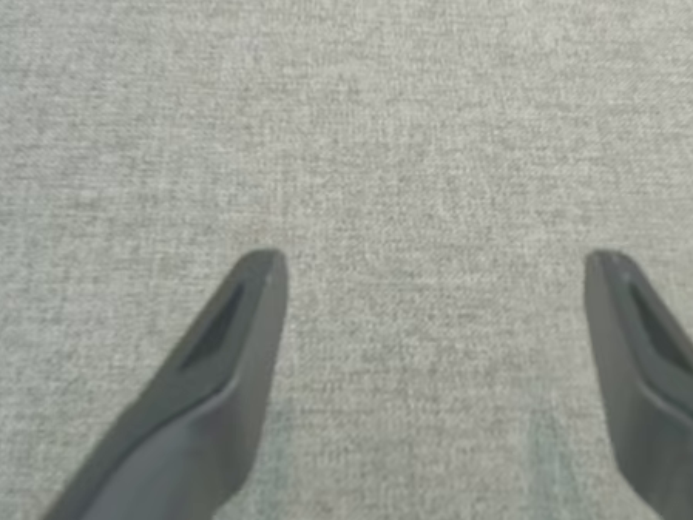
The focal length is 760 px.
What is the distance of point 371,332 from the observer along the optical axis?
139 mm

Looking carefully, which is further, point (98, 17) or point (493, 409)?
point (98, 17)

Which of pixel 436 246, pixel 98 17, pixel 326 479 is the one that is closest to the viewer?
pixel 326 479

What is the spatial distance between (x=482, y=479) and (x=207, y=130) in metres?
0.09

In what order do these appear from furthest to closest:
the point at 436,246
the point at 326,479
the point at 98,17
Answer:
the point at 98,17
the point at 436,246
the point at 326,479

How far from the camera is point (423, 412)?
132 millimetres

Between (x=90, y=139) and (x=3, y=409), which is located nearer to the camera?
(x=3, y=409)

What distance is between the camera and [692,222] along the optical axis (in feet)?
0.50

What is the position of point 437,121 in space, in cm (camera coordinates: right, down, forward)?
(2.1, -3.1, 16.6)

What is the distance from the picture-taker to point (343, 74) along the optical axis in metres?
0.17

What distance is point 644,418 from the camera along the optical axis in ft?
0.27

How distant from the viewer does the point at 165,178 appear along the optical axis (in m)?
0.16

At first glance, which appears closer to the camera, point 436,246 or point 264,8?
point 436,246

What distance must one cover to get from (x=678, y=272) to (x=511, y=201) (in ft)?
0.12

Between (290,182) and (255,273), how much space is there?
0.200 feet

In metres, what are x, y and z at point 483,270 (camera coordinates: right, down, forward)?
(0.027, 0.002, 0.146)

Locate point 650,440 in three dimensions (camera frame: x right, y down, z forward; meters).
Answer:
(0.033, 0.020, 0.081)

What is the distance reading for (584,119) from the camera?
6.59 inches

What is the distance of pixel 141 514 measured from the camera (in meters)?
0.07

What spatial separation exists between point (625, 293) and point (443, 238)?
6.0cm

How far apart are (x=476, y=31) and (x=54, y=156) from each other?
3.99 inches

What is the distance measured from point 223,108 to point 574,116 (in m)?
0.08

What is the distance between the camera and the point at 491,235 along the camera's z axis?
0.15 meters
